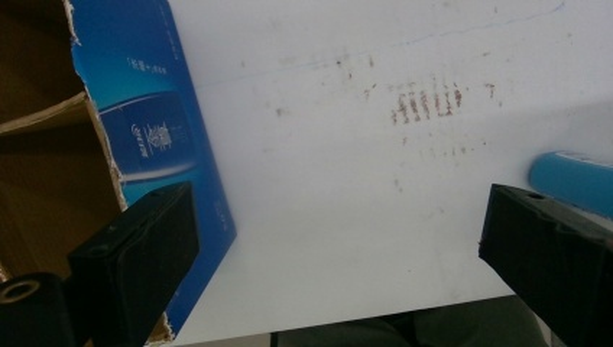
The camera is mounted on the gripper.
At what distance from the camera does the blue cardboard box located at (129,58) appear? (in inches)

Approximately 8.1 inches.

